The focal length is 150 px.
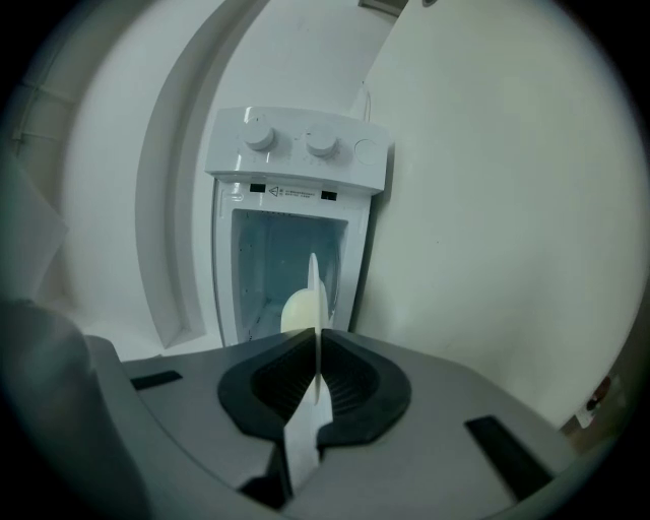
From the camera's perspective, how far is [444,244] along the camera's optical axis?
0.110 m

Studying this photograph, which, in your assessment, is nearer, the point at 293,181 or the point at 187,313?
the point at 293,181

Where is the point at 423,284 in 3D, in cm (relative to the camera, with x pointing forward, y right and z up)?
(13.2, 9.7, -2.8)

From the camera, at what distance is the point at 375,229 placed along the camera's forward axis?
0.798 ft

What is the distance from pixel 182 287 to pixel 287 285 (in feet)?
1.702

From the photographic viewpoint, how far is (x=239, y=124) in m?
0.145

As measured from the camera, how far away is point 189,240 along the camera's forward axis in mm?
504

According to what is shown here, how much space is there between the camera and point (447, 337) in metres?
0.093

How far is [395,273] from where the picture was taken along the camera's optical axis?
0.182 meters

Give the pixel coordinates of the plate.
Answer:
[314,294]

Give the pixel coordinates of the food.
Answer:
(297, 311)

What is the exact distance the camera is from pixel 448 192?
105mm

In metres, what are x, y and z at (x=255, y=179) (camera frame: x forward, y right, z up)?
(0.185, -0.091, 0.104)

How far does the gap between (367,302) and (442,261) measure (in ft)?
0.519

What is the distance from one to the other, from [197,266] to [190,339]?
0.378 metres

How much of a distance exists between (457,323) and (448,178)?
0.120 metres

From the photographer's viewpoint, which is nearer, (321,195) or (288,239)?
(321,195)

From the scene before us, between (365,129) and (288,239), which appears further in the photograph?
(288,239)

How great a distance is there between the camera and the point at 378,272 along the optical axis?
0.739 feet
